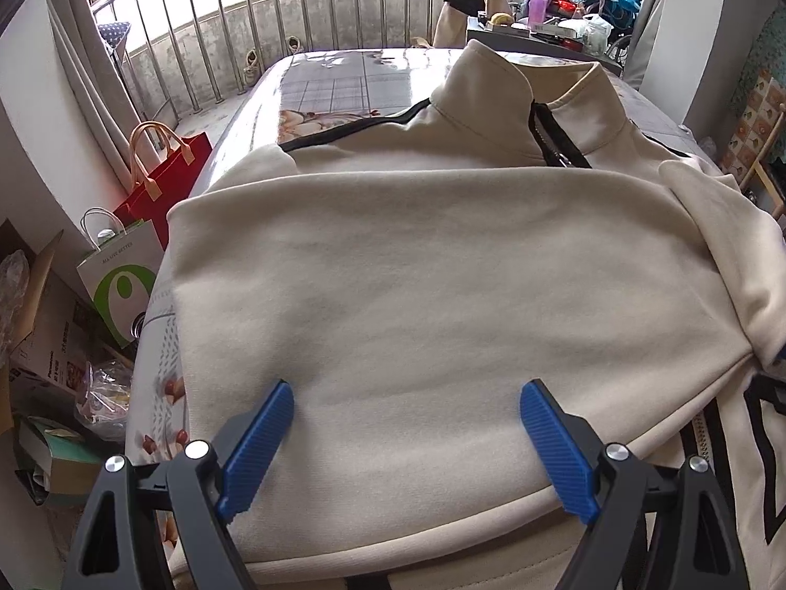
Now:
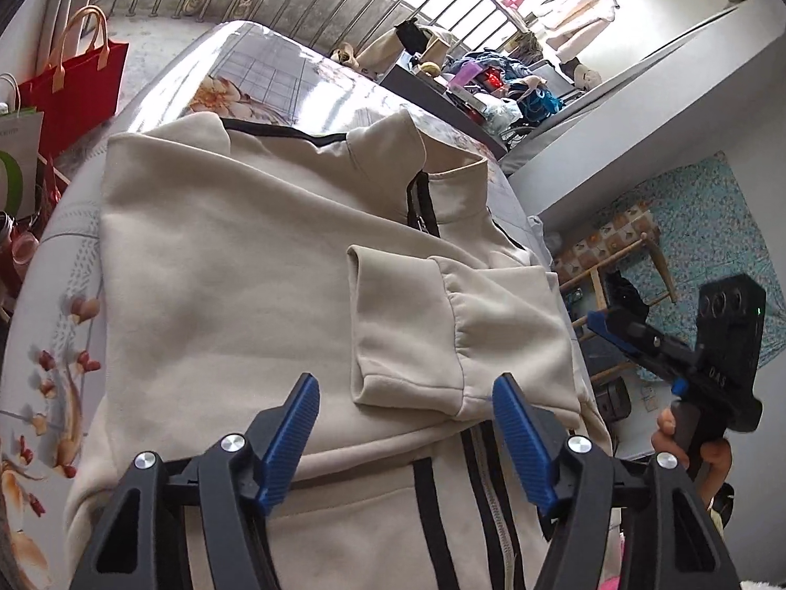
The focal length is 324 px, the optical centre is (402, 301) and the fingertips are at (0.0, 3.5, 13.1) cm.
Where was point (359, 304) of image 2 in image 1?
[513, 286]
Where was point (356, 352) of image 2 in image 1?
[522, 356]
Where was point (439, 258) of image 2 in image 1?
[602, 191]
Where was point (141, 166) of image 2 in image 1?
[200, 227]
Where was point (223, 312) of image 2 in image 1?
[324, 354]
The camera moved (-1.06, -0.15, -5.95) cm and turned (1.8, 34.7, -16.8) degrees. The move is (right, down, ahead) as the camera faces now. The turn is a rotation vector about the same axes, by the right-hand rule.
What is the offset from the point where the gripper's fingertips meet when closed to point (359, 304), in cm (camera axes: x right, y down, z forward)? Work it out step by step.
In image 1: (513, 286)
Lens distortion: small
Without the rotation = (513, 286) rotated by (-1.8, -34.7, 16.8) degrees = (311, 300)
Shift in x = 311 - 359 = -48 px
Pixels from centre = 311 - 402 = -91 px
Depth = (focal length · move right - pixels from centre · move ahead) / shift = (324 · (-1.06) - (-91) · (-5.95)) / (-48) = (-343.44 - 541.45) / (-48) = -884.89 / (-48) = 18.4 cm
Right of the camera = (x - centre x) · depth / focal length = (359 - 402) · 18.4 / 324 = -2.4 cm
Down from the camera = (y - centre y) · depth / focal length = (304 - 301) · 18.4 / 324 = 0.2 cm
Offset = (right, down, depth) - fingertips = (-2.4, 0.2, 18.4) - (0.0, 3.5, 13.1) = (-2.4, -3.3, 5.3) cm
Between the fingers? no
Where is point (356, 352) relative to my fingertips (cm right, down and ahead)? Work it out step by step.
In image 1: (522, 356)
Lens distortion: small
Without the rotation = (522, 356) rotated by (-1.8, -34.7, 16.8) degrees = (299, 368)
Shift in x = 299 - 356 = -57 px
Pixels from centre = 299 - 402 = -103 px
Depth = (focal length · move right - pixels from centre · move ahead) / shift = (324 · (-1.06) - (-103) · (-5.95)) / (-57) = (-343.44 - 612.85) / (-57) = -956.29 / (-57) = 16.8 cm
Right of the camera = (x - centre x) · depth / focal length = (356 - 402) · 16.8 / 324 = -2.4 cm
Down from the camera = (y - centre y) · depth / focal length = (352 - 301) · 16.8 / 324 = 2.6 cm
Offset = (right, down, depth) - fingertips = (-2.4, 2.6, 16.8) - (0.0, 3.5, 13.1) = (-2.4, -0.9, 3.7) cm
Between the fingers? no
